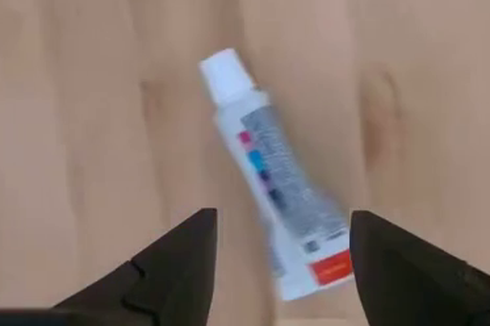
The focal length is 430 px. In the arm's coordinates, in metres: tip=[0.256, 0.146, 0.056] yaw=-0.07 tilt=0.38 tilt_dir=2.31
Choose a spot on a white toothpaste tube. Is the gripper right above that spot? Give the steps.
White toothpaste tube: at (275, 192)
Where the gripper would land: (324, 181)
Gap right in the picture ≈ -0.017 m
Gap up in the picture ≈ -0.003 m
Picture right, in the arm's axes = (cos(yaw), sin(yaw)) = (cos(-0.07), sin(-0.07)) = (0.998, -0.070)
Picture up, in the arm's axes = (-sin(yaw), cos(yaw)) = (0.070, 0.998)
Move = gap right × picture right + gap up × picture up = -0.017 × (0.998, -0.070) + (-0.003) × (0.070, 0.998) = (-0.017, -0.002) m
New position = tip + move = (0.256, 0.146) + (-0.017, -0.002) = (0.239, 0.144) m
Length of the move = √((-0.017)² + (-0.002)²) = 0.017 m
Lined up (within 0.02 m)? 0.017 < 0.02, so yes
